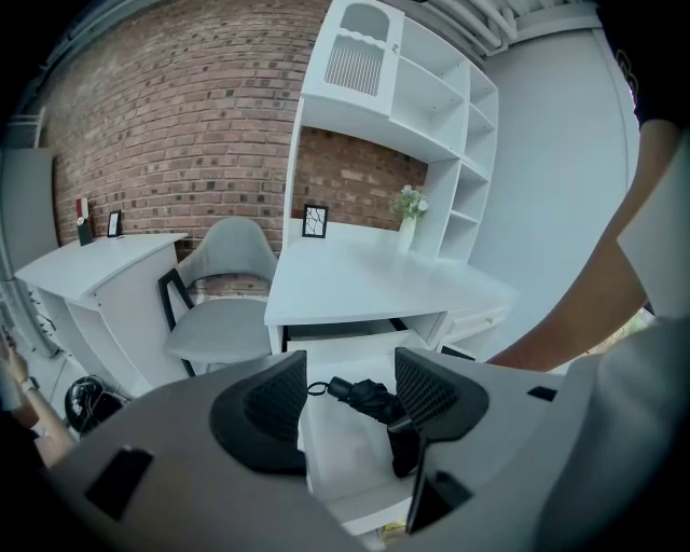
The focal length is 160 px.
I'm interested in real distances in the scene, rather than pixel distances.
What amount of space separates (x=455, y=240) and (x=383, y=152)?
670 mm

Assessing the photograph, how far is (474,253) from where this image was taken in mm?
838

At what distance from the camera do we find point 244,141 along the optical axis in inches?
21.33

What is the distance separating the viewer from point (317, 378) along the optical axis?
1.056 ft

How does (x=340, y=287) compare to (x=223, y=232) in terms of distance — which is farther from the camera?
(x=223, y=232)

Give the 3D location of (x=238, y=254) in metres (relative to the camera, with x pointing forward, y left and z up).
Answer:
(0.698, 0.522, 0.085)

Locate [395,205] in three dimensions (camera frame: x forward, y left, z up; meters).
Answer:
(0.678, -0.212, 0.299)

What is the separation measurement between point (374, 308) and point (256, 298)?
815mm

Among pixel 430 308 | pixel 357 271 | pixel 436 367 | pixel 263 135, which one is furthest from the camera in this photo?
pixel 263 135

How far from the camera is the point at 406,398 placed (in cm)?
7.4

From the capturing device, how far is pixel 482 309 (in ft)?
1.386

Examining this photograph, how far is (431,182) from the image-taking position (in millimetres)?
742

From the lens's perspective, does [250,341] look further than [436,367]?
Yes

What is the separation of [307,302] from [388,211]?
803 millimetres

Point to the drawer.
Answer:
[346,465]

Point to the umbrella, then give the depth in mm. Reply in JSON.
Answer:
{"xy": [372, 402], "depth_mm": 260}

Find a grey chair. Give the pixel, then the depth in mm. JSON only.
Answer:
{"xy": [221, 314], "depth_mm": 576}

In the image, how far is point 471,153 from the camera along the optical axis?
2.314 feet

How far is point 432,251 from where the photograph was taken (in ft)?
2.487
